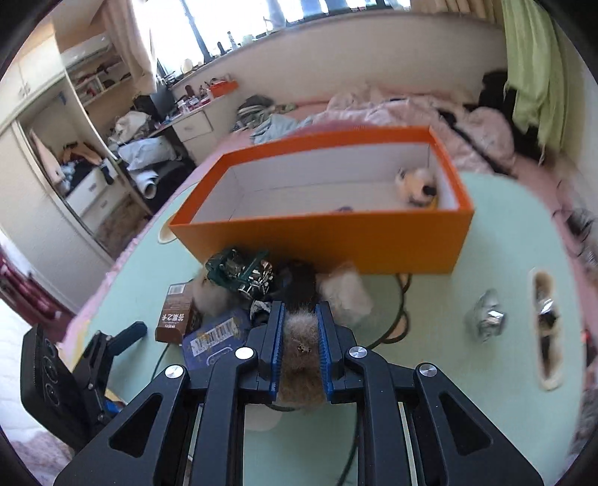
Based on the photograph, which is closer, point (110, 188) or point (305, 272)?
point (305, 272)

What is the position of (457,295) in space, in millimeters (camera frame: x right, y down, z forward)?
(117, 32, 136)

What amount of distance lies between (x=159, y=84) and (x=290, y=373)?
2.296 meters

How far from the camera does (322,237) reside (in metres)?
0.144

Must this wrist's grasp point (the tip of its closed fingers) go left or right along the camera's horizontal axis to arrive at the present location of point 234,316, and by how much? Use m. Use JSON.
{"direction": "left", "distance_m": 0.046}

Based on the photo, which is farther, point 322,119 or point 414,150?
point 322,119

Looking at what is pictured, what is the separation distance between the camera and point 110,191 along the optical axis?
4.446 feet

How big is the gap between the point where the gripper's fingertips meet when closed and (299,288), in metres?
0.018

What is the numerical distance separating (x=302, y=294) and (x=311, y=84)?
1.482m

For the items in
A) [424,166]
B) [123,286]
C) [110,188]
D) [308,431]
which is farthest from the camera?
[110,188]

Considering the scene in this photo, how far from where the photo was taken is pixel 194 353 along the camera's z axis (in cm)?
14.4

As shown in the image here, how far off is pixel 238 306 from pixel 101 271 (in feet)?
6.266

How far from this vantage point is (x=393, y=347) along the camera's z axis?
0.428 feet

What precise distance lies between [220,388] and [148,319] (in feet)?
0.689

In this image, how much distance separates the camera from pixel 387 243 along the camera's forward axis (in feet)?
0.446

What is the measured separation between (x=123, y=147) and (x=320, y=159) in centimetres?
193.4

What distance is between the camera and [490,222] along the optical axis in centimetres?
16.0

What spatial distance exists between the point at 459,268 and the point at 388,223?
85 millimetres

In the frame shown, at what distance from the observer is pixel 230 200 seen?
0.859ft

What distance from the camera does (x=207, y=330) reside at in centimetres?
15.3

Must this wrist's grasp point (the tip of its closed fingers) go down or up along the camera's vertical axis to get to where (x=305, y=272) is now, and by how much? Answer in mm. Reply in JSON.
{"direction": "up", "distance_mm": 23}

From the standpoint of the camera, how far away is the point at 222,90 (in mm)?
1215

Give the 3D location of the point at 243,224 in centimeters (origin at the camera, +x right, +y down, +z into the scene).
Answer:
(-3.6, -1.8, 15.1)

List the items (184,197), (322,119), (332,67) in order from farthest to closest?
(332,67) > (322,119) > (184,197)

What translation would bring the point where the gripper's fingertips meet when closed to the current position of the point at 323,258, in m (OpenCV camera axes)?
(0.018, -0.031, 0.034)

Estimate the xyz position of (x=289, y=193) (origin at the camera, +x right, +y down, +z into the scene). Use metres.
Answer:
(-0.009, -0.067, 0.264)

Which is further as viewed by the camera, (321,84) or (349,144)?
(321,84)
